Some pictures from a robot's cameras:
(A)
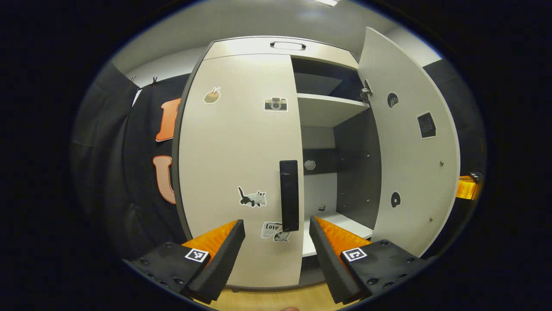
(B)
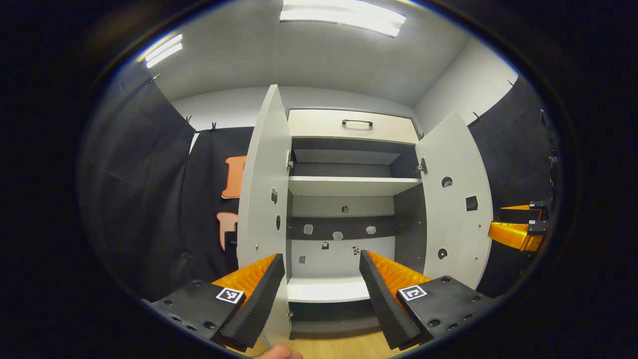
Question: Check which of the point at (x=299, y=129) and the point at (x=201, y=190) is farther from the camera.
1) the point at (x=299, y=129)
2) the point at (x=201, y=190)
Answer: 2)

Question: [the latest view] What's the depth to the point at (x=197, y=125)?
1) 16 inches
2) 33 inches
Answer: 2)

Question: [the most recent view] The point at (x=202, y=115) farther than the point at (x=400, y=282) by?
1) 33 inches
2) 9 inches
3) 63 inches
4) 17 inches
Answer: 1)

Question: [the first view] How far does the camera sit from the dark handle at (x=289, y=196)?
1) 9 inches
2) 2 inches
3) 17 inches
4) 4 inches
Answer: 1)

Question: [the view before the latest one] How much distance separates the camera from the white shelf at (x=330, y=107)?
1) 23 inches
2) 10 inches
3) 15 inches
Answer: 3)

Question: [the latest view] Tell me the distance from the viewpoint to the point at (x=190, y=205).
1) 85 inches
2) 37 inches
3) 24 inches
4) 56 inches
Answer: 3)

